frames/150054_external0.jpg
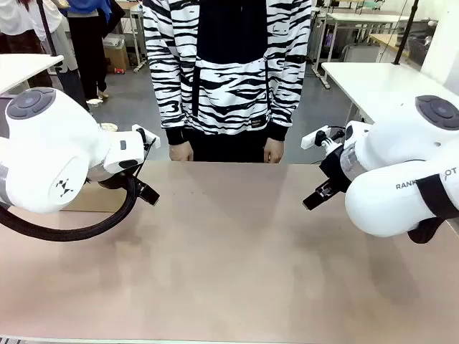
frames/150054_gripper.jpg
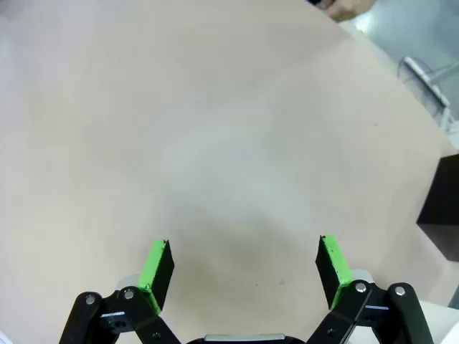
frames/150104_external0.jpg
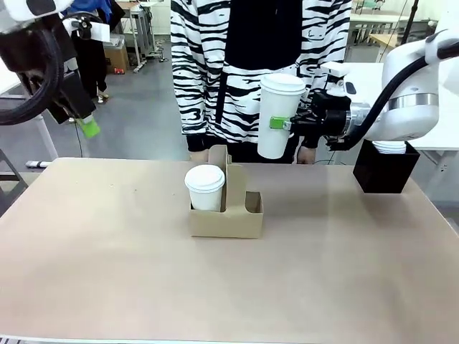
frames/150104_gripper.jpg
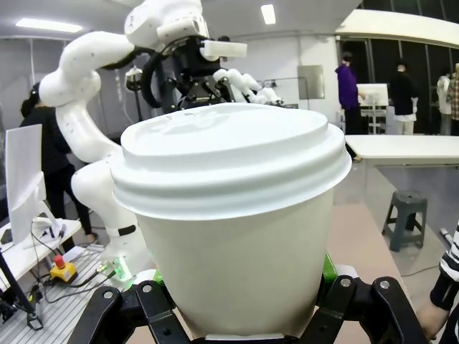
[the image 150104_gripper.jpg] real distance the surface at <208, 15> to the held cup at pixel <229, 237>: 4.458 metres
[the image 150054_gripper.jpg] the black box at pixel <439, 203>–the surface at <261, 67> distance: 0.282 metres
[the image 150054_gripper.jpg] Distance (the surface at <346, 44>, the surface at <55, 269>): 0.447 metres
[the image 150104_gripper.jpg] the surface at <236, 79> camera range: 2.328 metres
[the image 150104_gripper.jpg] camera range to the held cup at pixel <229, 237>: 0.066 metres
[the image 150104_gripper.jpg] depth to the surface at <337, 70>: 3.930 metres
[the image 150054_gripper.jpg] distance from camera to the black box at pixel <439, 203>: 0.260 metres
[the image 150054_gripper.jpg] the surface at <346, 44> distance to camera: 0.298 metres
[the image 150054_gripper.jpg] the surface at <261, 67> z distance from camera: 0.275 metres
